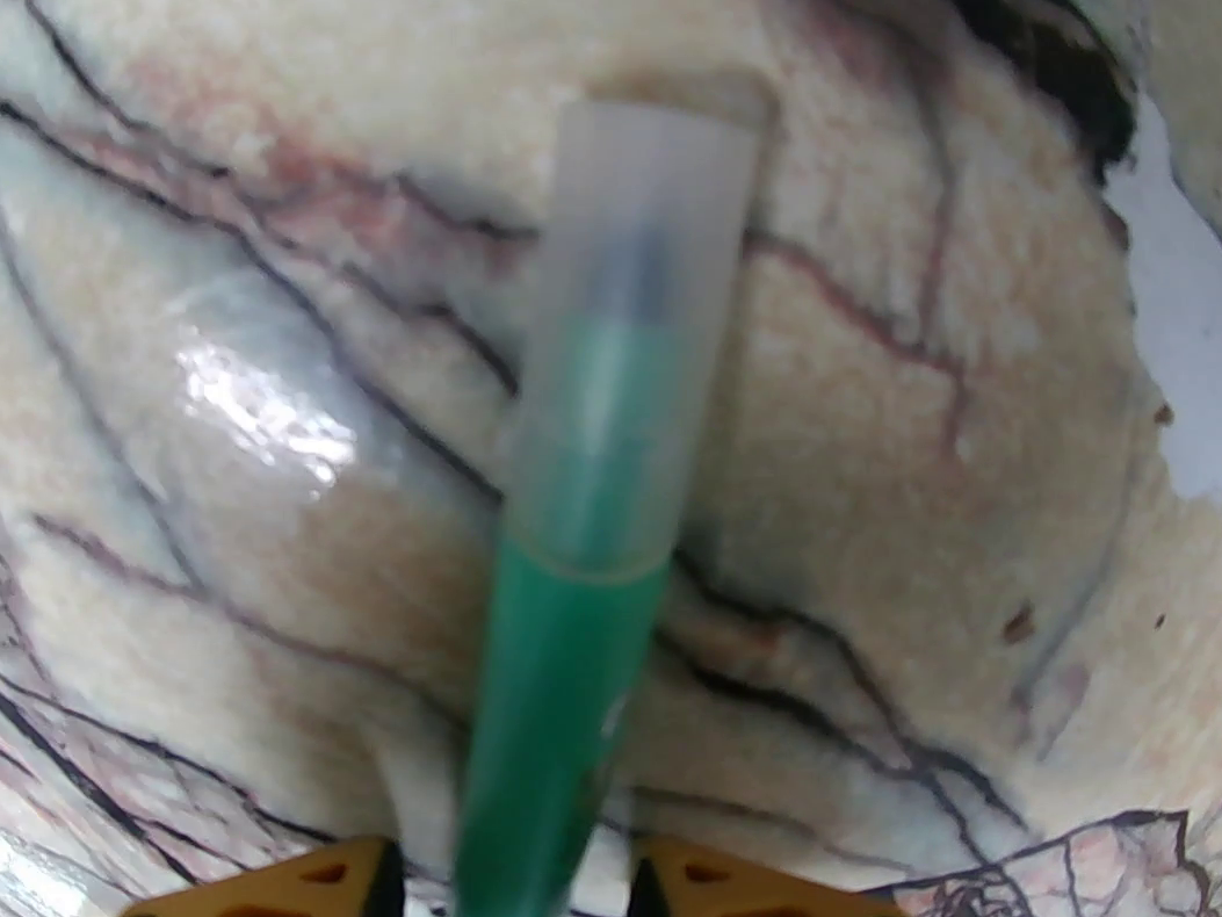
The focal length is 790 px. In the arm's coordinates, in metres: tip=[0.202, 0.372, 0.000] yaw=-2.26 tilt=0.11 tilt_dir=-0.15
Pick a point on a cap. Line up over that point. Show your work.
Cap: pixel (641, 320)
Going straight down, the gripper lands at: (537, 811)
Offset right in the image ≈ 0.008 m
Offset up in the image ≈ 0.065 m
Image right, in the arm's axes = (cos(yaw), sin(yaw)) = (cos(-2.26), sin(-2.26)) = (-0.636, -0.772)
Image up, in the arm's axes = (-sin(yaw), cos(yaw)) = (0.772, -0.636)
Move = offset right × image right + offset up × image up = 0.008 × (-0.636, -0.772) + 0.065 × (0.772, -0.636) = (0.045, -0.048) m
Target = tip + move = (0.202, 0.372) + (0.045, -0.048) = (0.247, 0.324) m
Length of the move = √(0.045² + (-0.048)²) = 0.066 m
Already lined up (within 0.02 m)? 0.066 ≥ 0.02, so no
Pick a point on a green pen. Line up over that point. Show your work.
Green pen: pixel (547, 707)
Going straight down, the gripper lands at: (537, 811)
Offset right in the image ≈ 0.001 m
Offset up in the image ≈ 0.030 m
Image right, in the arm's axes = (cos(yaw), sin(yaw)) = (cos(-2.26), sin(-2.26)) = (-0.636, -0.772)
Image up, in the arm's axes = (-sin(yaw), cos(yaw)) = (0.772, -0.636)
Move = offset right × image right + offset up × image up = 0.001 × (-0.636, -0.772) + 0.030 × (0.772, -0.636) = (0.023, -0.020) m
Target = tip + move = (0.202, 0.372) + (0.023, -0.020) = (0.225, 0.352) m
Length of the move = √(0.023² + (-0.020)²) = 0.030 m
Already lined up (within 0.02 m)? 0.030 ≥ 0.02, so no
